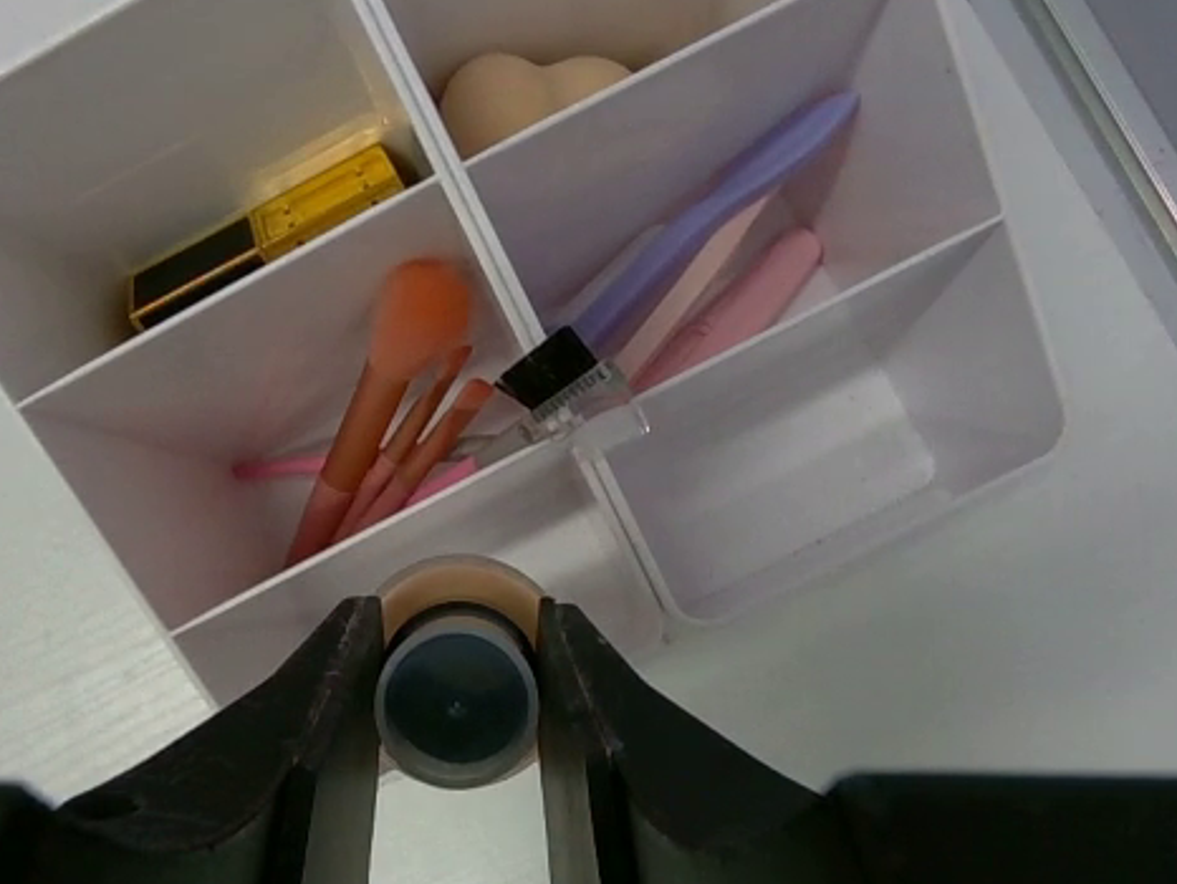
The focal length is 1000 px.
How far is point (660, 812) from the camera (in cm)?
7.1
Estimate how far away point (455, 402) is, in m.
0.221
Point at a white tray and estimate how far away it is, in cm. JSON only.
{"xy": [897, 397], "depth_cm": 27.3}
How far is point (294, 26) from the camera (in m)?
0.194
